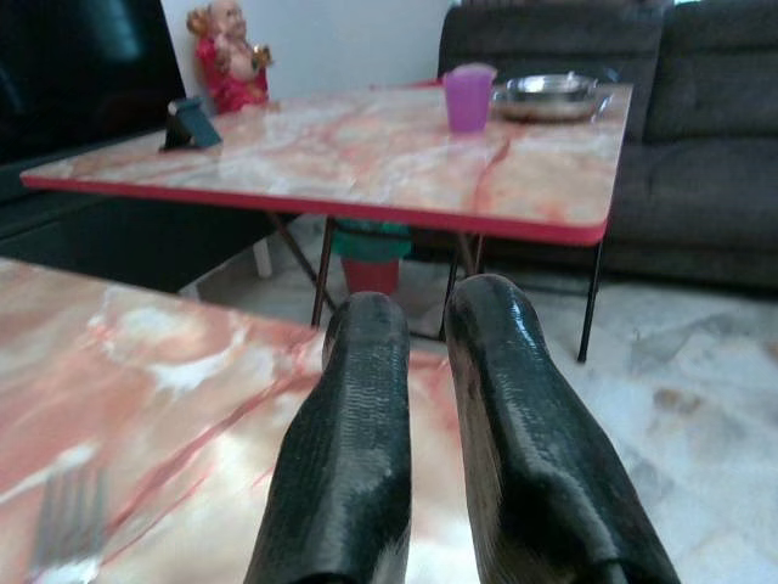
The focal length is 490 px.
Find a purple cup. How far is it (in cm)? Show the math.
Position in the image: (468, 84)
Edge pixels: (446, 97), (490, 97)
Apparent size = 490 - 446 = 44 px
Actual size: about 6.8 cm
Depth = focal length * actual size / apparent size = 490 * 6.8 / 44 = 75.7 cm
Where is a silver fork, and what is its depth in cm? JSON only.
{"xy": [71, 523], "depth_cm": 20.5}
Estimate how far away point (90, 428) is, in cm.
25.5
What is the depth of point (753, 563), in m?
0.873
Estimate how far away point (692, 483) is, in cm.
102.2
